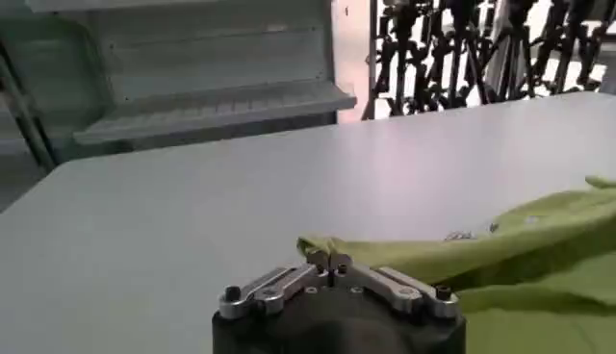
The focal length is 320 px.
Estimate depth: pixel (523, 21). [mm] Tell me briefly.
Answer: The depth of pixel (523, 21) is 1298 mm.
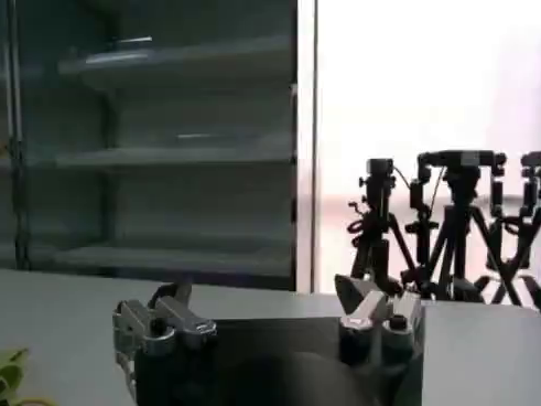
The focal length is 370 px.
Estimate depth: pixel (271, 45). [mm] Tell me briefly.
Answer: The depth of pixel (271, 45) is 1120 mm.
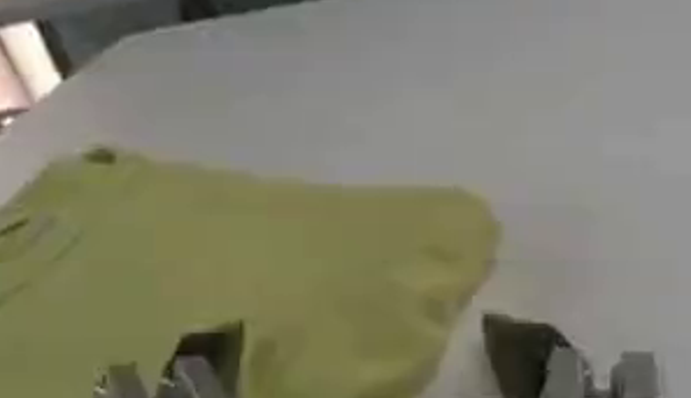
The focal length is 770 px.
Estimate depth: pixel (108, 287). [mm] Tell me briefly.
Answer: The depth of pixel (108, 287) is 339 mm.
